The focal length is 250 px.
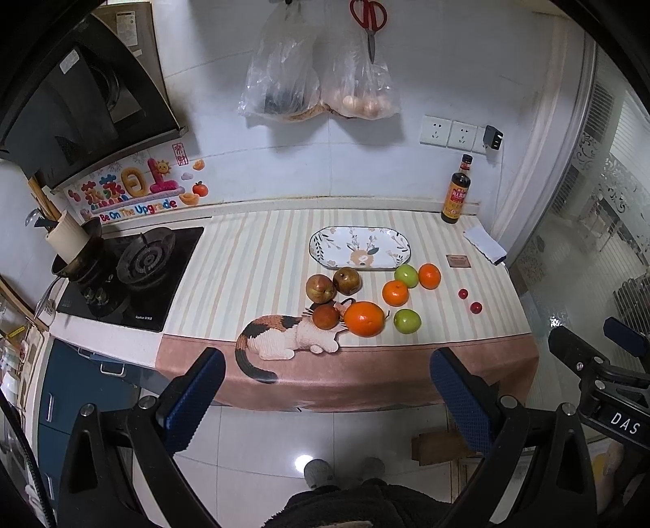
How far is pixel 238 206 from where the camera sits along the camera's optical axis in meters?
0.802

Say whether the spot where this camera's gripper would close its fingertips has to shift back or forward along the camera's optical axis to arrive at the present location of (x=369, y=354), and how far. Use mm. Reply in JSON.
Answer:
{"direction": "forward", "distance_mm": 376}

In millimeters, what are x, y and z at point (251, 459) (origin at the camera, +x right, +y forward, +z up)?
(-366, 942, -903)

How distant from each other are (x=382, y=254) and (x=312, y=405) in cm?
43.9

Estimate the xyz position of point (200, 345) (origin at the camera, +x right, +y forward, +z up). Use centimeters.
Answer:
(-29.7, 52.3, -16.4)

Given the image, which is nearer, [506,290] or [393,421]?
[506,290]

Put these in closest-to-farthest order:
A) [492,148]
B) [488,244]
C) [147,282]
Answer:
[492,148] → [147,282] → [488,244]

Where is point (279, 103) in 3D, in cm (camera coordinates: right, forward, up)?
(-10.2, 44.3, 37.5)

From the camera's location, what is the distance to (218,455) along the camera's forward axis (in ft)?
3.092

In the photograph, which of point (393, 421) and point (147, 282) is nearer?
point (147, 282)

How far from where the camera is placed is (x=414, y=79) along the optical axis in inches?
18.21

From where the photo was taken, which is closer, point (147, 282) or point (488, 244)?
point (147, 282)

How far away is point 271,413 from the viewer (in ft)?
3.613

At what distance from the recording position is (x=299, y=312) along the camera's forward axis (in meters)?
0.577

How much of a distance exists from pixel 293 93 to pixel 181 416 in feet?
1.912

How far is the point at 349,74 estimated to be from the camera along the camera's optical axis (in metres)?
0.399

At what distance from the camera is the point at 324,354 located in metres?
0.511

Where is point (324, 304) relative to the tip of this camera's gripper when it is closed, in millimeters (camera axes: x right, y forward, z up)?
(-3, 409, -28)

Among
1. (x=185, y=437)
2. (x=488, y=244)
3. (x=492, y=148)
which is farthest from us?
(x=488, y=244)

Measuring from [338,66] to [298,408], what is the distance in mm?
821

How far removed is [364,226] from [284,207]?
0.894 ft

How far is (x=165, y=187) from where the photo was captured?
2.363 feet

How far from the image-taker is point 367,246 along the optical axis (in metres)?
0.690

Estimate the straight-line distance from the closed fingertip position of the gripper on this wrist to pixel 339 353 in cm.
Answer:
40.3

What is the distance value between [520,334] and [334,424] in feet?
3.056

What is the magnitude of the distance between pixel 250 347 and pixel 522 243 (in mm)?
914

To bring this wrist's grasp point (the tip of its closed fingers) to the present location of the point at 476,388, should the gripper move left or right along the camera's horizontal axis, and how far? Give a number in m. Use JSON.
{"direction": "right", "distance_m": 0.057}
